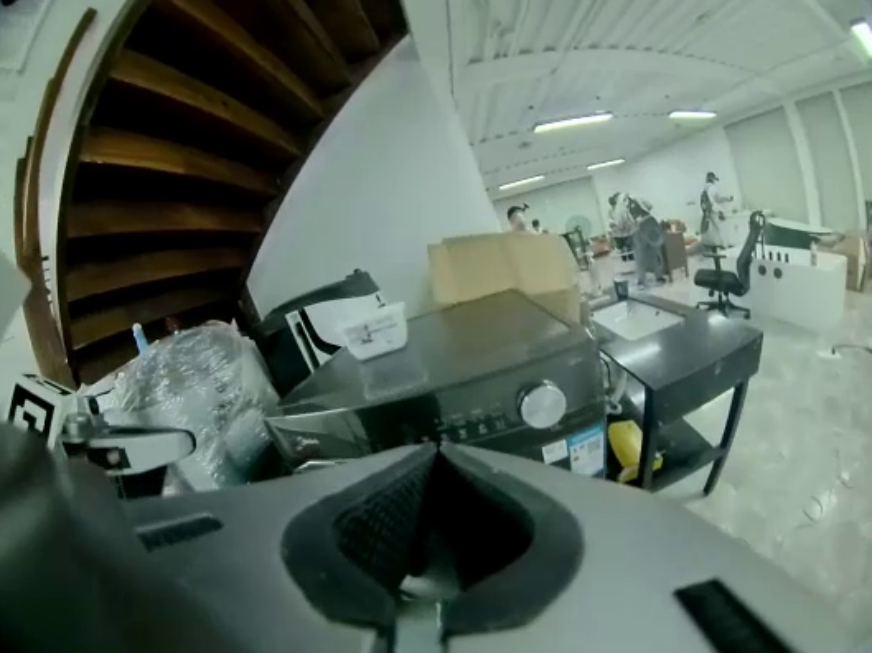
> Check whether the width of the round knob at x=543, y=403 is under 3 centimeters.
no
